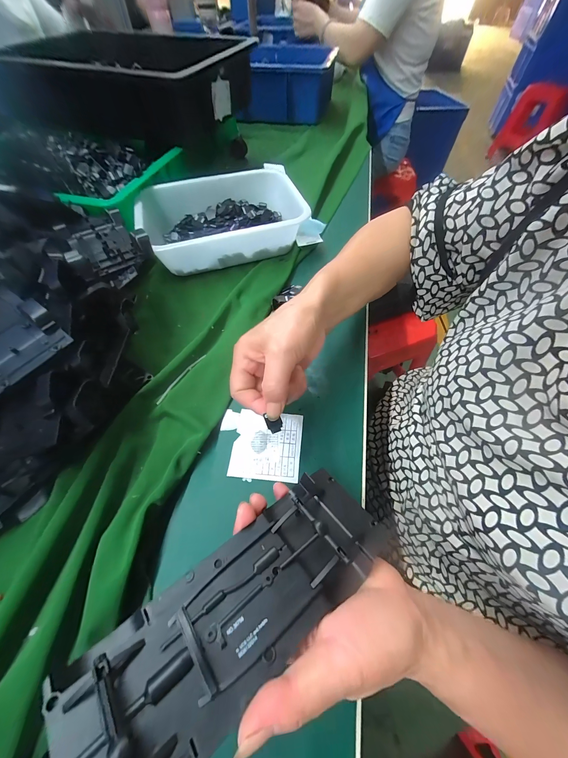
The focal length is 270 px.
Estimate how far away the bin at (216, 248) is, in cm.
42.9
